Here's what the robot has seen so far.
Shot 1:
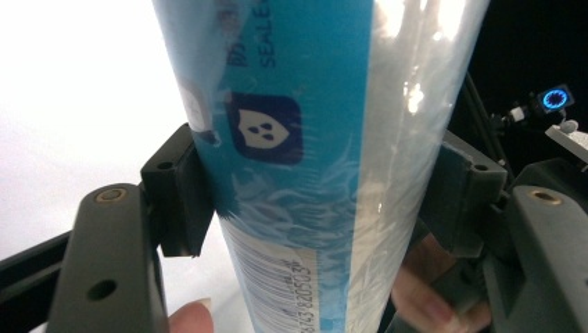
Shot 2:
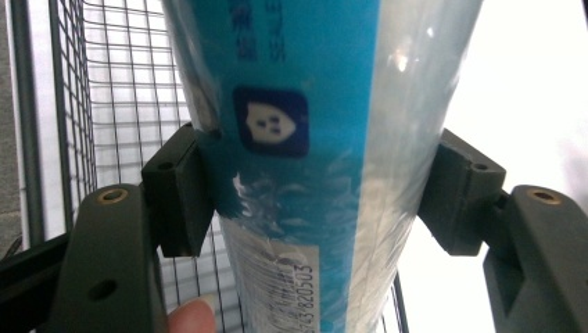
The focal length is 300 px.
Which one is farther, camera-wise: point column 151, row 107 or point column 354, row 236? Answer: point column 151, row 107
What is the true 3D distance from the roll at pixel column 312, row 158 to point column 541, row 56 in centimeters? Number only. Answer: 55.4
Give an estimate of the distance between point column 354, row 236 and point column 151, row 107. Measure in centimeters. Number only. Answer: 16.5
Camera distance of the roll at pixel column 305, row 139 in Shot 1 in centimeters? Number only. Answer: 6.2
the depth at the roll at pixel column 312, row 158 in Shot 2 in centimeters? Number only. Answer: 6.5
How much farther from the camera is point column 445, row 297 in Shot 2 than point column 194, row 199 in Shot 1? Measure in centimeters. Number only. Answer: 20.8
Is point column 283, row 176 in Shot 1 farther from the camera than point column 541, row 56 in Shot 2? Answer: Nope.
